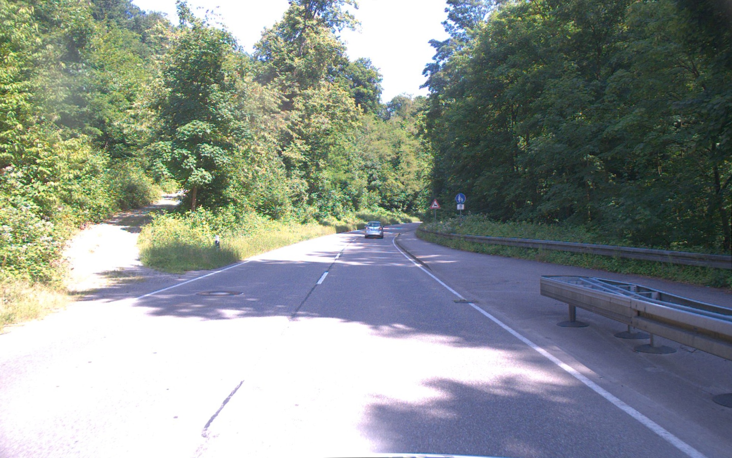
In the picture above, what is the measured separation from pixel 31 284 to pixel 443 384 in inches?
419

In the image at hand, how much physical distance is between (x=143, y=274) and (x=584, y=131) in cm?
1740

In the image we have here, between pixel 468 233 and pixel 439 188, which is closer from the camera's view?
pixel 468 233

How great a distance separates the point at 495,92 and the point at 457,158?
9.57 m

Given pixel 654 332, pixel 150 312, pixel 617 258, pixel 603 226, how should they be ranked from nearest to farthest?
pixel 654 332, pixel 150 312, pixel 617 258, pixel 603 226

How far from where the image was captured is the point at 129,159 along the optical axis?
44.2 meters

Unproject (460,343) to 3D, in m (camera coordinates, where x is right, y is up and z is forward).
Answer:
(1.20, -1.52, 8.33)

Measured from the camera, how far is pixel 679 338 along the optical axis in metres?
6.00

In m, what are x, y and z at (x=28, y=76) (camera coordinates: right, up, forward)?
(-10.39, 4.29, 18.62)

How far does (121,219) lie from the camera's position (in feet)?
112

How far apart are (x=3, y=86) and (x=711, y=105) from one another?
1799cm

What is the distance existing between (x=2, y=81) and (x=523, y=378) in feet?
46.9

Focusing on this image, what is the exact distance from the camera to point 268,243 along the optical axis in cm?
3295

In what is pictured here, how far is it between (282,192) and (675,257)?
1640 inches

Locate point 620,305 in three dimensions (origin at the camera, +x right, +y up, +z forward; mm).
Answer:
(3009, -921, 7450)

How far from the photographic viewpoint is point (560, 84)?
2531 centimetres

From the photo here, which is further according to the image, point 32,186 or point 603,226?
point 603,226

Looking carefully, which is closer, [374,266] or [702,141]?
[702,141]

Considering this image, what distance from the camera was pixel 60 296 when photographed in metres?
12.8

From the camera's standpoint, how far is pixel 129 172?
4398 centimetres

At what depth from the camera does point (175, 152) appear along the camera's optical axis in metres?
26.7

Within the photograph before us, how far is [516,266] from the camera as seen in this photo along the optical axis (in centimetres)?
2157

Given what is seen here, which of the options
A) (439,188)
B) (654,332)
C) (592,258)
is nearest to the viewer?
(654,332)
